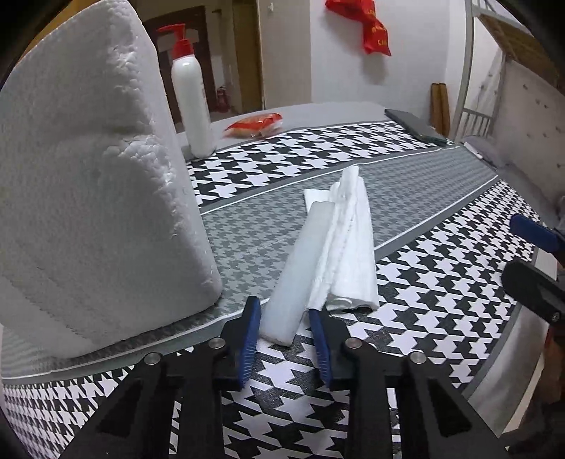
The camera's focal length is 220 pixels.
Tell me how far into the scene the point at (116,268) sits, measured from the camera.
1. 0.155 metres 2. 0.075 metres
2.
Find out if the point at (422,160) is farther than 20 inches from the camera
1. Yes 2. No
2.
